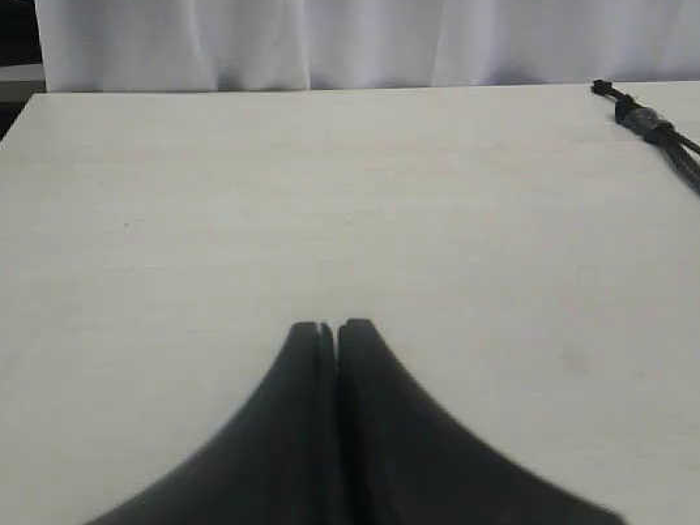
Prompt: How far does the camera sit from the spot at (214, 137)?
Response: About 22.4 in.

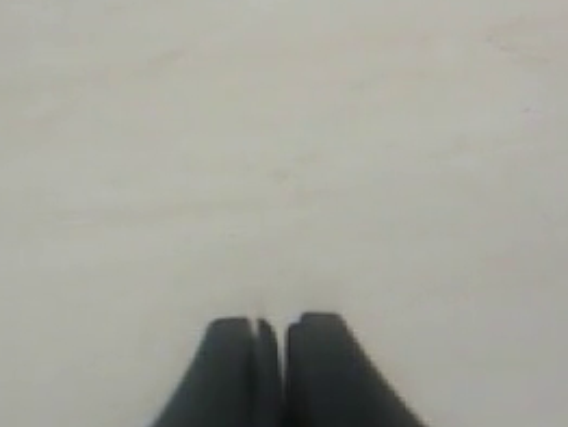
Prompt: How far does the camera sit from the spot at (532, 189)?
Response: About 17.9 in.

